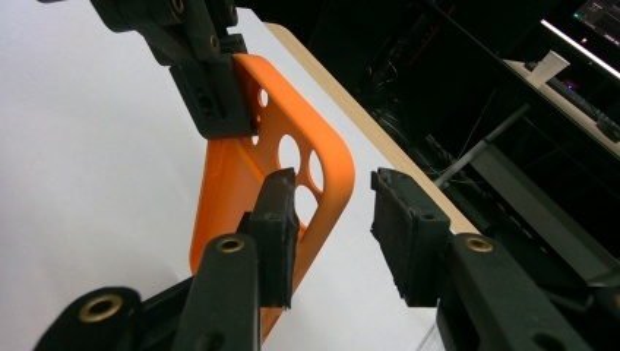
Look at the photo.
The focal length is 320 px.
Is pixel (532,91) at less than 2000 millimetres from the camera? True or false?
True.
depth check: pixel (44,46) vs pixel (117,37), which is farther
Tell me briefly.
Pixel (117,37) is more distant.
Could you estimate how far pixel (458,51) is from the camera (millimeters)? Roughly is fine. Tell me briefly.
1650 millimetres, roughly.
So how far is pixel (398,129) from pixel (44,46) (millimeters)? Roughly is fine. Tell me briefly.
About 1856 millimetres apart.
Pixel (326,274) and pixel (398,129): which of them is farther from the lens? Tell me briefly.
Pixel (398,129) is further away.
Can you tell how far pixel (163,114) is from the camera (millimeters)? Roughly is fine. Tell me briefly.
Close to 320 millimetres.
